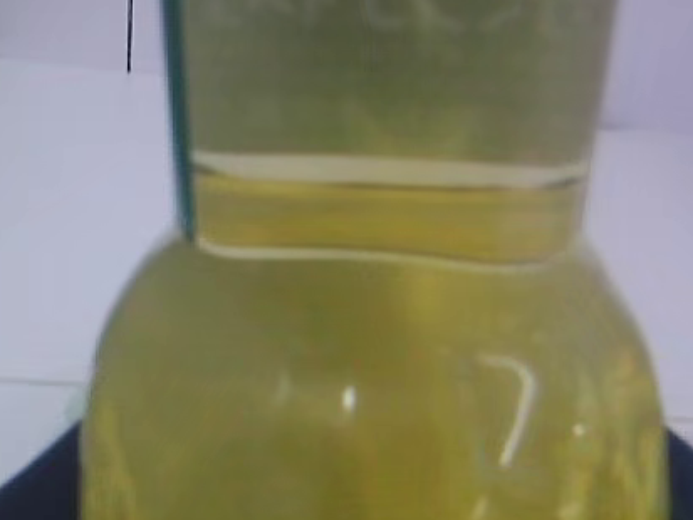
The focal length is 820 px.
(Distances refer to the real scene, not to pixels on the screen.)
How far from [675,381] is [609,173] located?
394mm

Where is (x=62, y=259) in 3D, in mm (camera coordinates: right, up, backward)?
(-193, 1, -568)

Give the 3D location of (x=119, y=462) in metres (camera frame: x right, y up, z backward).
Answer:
(-0.025, -0.022, -0.092)

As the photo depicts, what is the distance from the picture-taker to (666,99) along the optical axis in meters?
1.048

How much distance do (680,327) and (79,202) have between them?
0.461 metres

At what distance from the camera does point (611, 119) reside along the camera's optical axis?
1054 mm

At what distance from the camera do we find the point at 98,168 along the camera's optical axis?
28.07 inches

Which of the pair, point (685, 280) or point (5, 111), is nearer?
point (685, 280)

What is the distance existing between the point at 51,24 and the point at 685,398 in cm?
77.7

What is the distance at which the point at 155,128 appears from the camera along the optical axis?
82.0 centimetres

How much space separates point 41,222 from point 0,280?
8.9 cm

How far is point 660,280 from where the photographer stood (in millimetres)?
664

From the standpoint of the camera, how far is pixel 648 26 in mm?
1002

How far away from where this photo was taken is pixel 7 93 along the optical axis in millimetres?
855

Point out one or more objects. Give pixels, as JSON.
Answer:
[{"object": "bottle", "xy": [376, 376]}]

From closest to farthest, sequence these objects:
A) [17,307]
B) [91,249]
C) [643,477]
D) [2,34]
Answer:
[643,477] < [17,307] < [91,249] < [2,34]

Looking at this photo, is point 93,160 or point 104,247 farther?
point 93,160

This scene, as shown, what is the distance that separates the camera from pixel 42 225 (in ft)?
1.994
